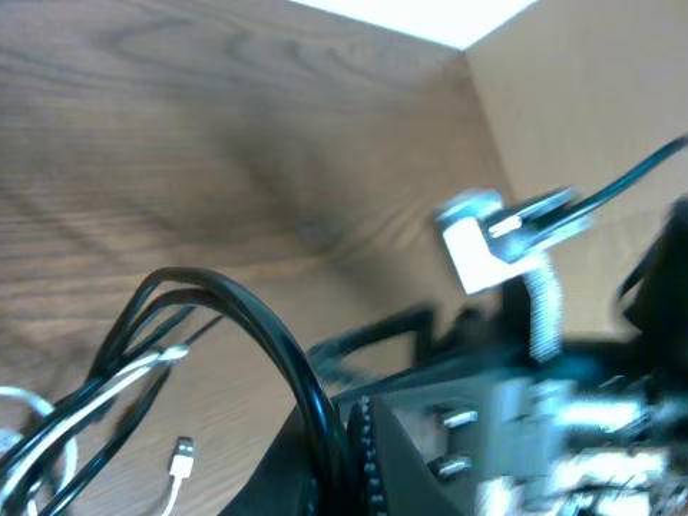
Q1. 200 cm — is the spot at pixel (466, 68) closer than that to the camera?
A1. yes

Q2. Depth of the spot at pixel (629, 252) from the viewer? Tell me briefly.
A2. The spot at pixel (629, 252) sits about 77.8 cm away.

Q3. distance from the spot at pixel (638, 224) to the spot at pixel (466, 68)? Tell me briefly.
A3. 42.6 cm

